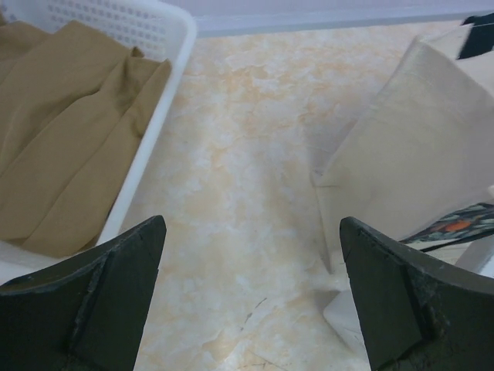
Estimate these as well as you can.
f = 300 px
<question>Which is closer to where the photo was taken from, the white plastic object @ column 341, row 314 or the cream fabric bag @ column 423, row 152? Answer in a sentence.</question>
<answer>Of the white plastic object @ column 341, row 314 and the cream fabric bag @ column 423, row 152, the shallower in depth is the cream fabric bag.</answer>
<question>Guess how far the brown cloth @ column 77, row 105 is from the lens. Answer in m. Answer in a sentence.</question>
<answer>From the lens, the brown cloth @ column 77, row 105 is about 0.31 m away.</answer>
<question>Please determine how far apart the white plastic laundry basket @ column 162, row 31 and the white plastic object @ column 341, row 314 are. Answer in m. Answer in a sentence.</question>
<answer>The estimated distance from the white plastic object @ column 341, row 314 to the white plastic laundry basket @ column 162, row 31 is 0.42 m.</answer>
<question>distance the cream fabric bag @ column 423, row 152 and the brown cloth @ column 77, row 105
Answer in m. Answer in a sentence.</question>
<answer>The distance separating the cream fabric bag @ column 423, row 152 and the brown cloth @ column 77, row 105 is roughly 0.33 m.</answer>
